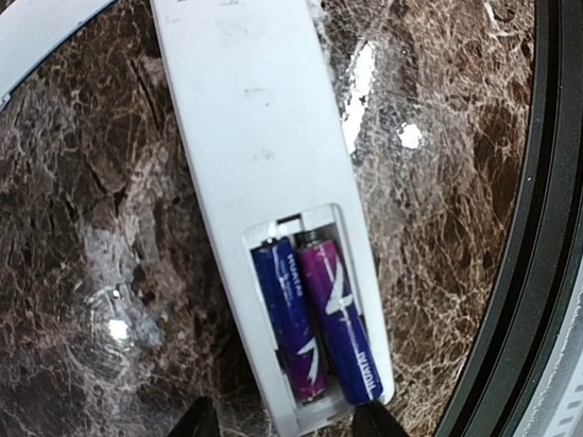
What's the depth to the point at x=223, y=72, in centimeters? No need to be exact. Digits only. 7
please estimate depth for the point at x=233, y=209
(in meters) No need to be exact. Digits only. 0.08
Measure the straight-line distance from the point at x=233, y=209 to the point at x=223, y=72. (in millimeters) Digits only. 30
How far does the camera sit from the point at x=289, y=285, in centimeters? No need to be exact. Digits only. 8
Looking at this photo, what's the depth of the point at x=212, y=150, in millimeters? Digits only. 74
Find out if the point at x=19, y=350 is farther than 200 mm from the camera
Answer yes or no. No
